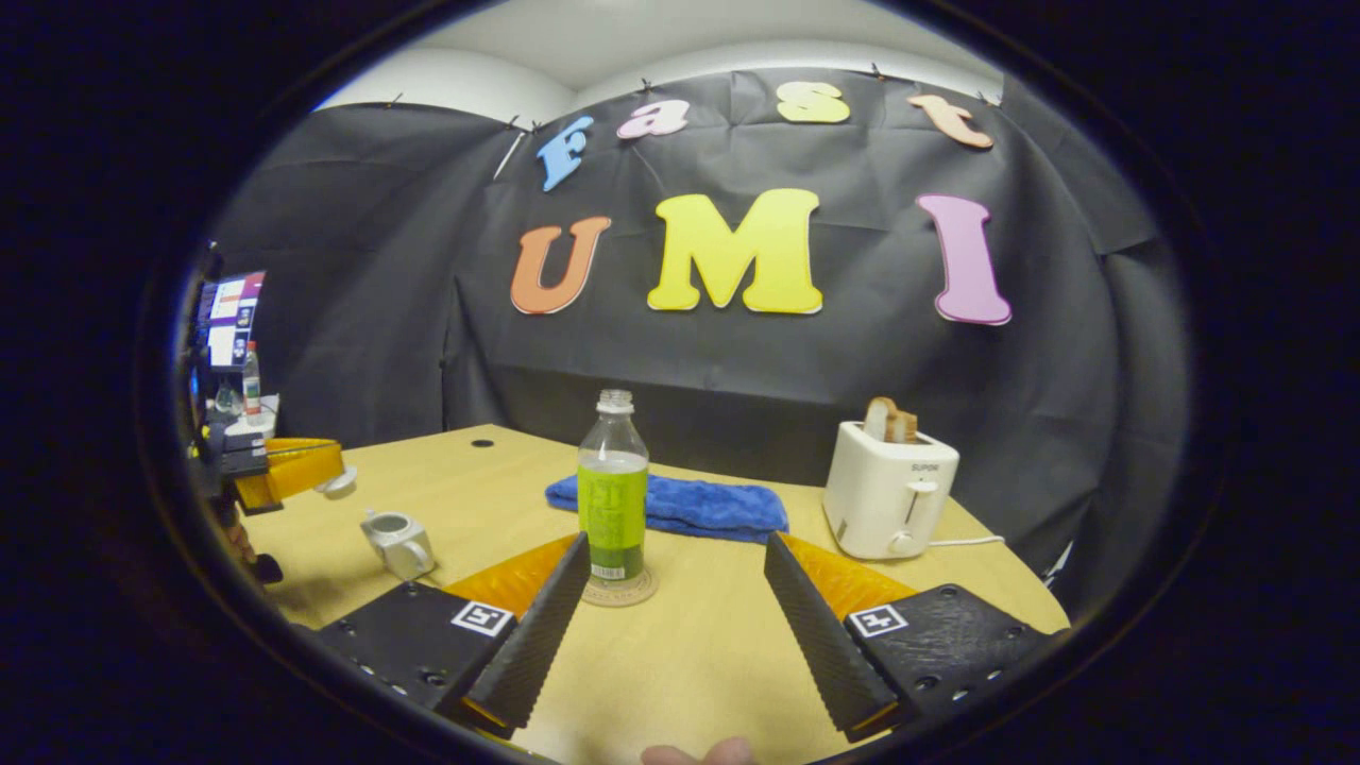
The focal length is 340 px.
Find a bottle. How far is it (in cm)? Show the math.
Location: (611, 469)
Endpoints: (578, 483), (646, 487)
Size in pixels = √((646 - 578)² + (487 - 483)²) = 68 px
Real size ≈ 5.9 cm
Depth = focal length · real size / size in pixels = 340 · 5.9 / 68 = 29.5 cm
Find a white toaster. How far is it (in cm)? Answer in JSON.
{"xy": [889, 479], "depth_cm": 31.9}
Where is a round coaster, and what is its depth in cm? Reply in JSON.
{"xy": [607, 593], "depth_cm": 28.3}
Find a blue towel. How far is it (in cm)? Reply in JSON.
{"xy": [696, 508], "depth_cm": 45.6}
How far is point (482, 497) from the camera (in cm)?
45.8
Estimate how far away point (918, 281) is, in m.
0.479
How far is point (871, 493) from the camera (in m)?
0.331
